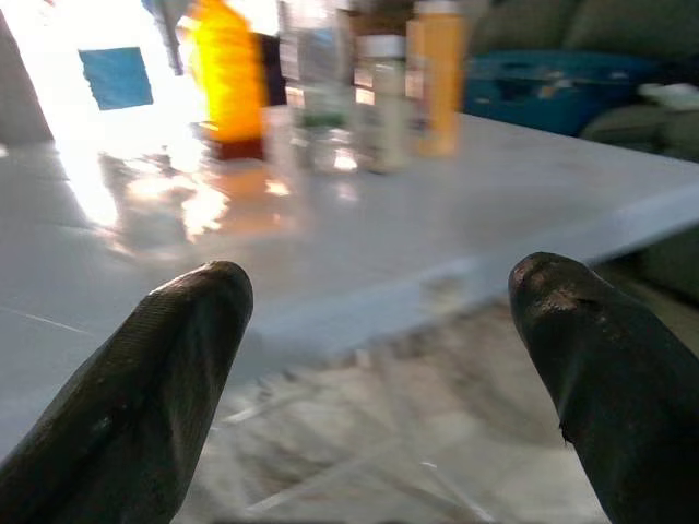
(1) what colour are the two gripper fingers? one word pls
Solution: Black
(2) please estimate depth for the orange bottle seen at (227,75)
Report lengths in centimeters.
Solution: 40
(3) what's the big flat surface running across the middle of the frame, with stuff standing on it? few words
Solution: a grey-white tabletop
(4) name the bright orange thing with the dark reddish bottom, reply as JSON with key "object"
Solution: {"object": "bottle"}
